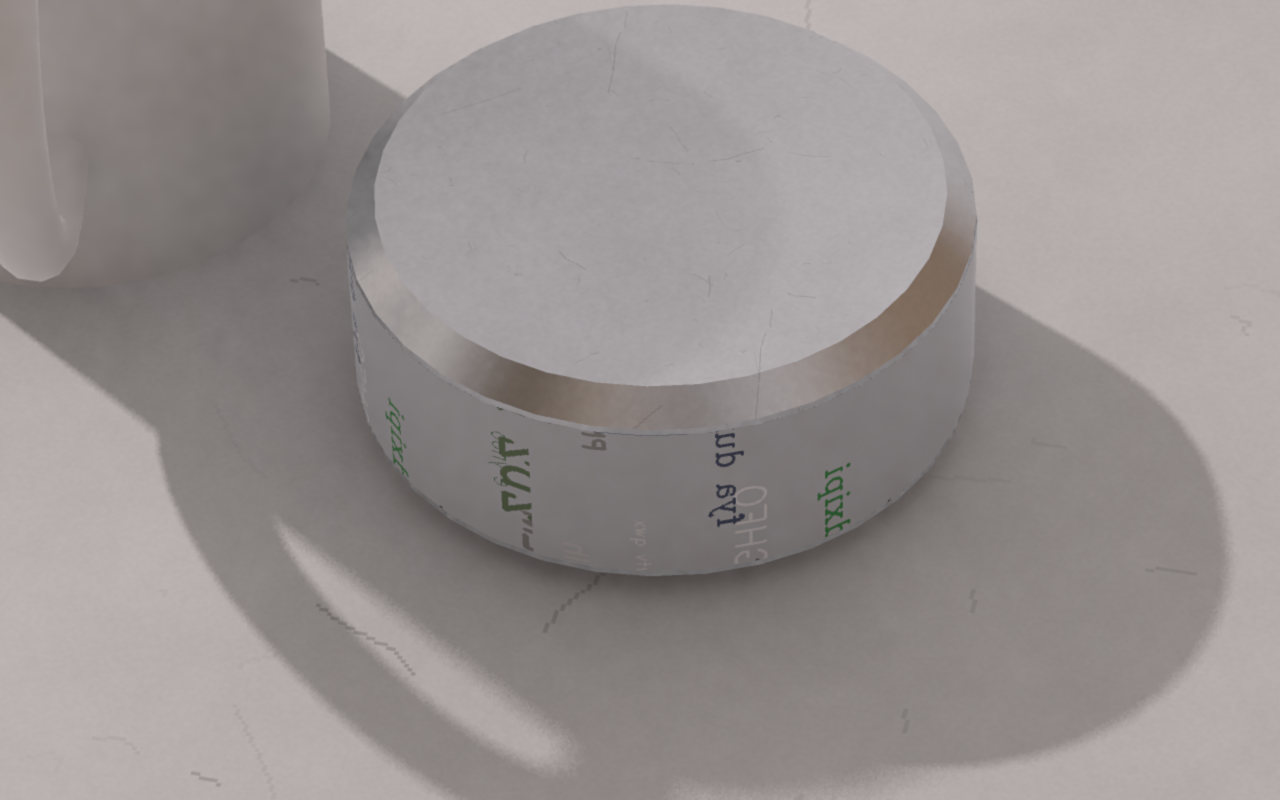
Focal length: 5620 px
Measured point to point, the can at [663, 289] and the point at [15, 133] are 3.4 inches apart.
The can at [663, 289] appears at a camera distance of 29.1 inches.
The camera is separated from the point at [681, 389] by 28.6 inches.
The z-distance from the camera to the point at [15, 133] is 28.6 inches.
